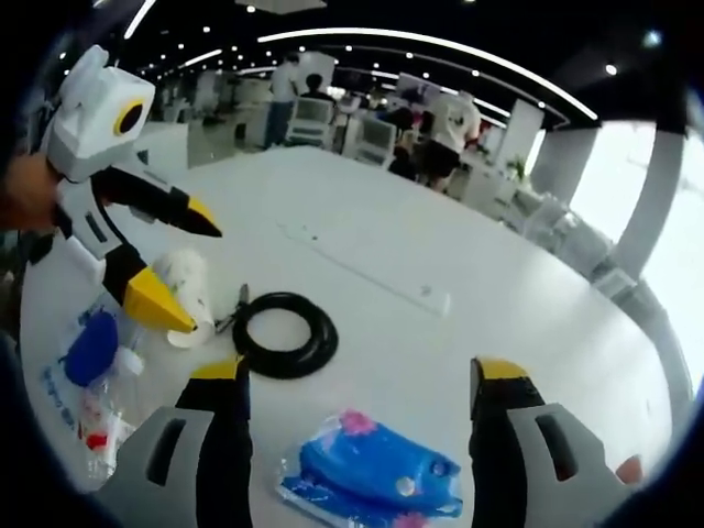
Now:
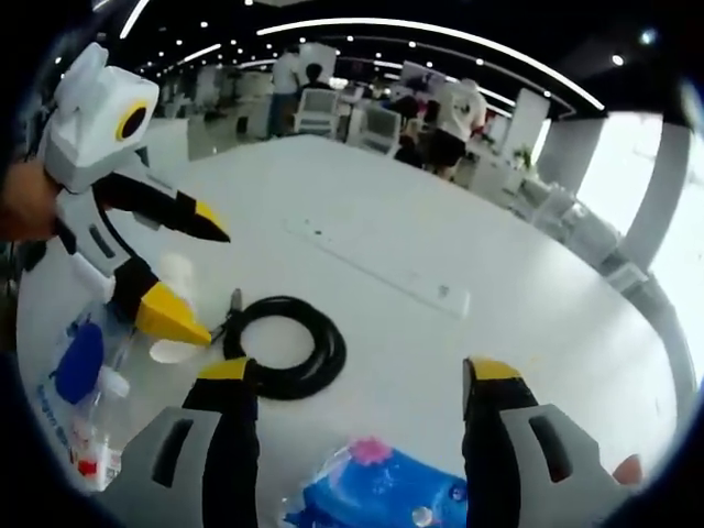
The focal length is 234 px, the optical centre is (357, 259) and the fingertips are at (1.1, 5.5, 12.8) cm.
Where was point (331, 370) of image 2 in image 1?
[324, 354]
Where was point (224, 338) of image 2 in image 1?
[234, 325]
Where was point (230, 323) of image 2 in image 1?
[239, 314]
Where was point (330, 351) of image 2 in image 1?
[324, 339]
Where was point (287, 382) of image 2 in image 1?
[286, 363]
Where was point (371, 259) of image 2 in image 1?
[362, 263]
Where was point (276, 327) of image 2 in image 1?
[278, 317]
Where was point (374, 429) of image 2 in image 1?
[362, 406]
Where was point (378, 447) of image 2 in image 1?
[365, 420]
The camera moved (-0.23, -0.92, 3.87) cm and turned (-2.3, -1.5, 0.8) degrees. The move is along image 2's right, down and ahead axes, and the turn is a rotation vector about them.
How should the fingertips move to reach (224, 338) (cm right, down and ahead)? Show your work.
In image 1: (234, 325)
Lens distortion: too large to triangulate
Depth by eye ≈ 17.9 cm
Right of the camera ≈ -12.0 cm
Down from the camera ≈ 7.2 cm
From the fingertips = (right, down, depth) - fingertips = (-12.0, 7.2, 17.9) - (1.1, 5.5, 12.8) = (-13.1, 1.7, 5.1) cm
Would the fingertips close on that exact spot? no
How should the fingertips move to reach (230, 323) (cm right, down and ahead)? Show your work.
In image 1: (239, 314)
Lens distortion: too large to triangulate
Depth by eye ≈ 18.6 cm
Right of the camera ≈ -11.6 cm
Down from the camera ≈ 5.9 cm
From the fingertips = (right, down, depth) - fingertips = (-11.6, 5.9, 18.6) - (1.1, 5.5, 12.8) = (-12.7, 0.4, 5.8) cm
Would the fingertips close on that exact spot? no
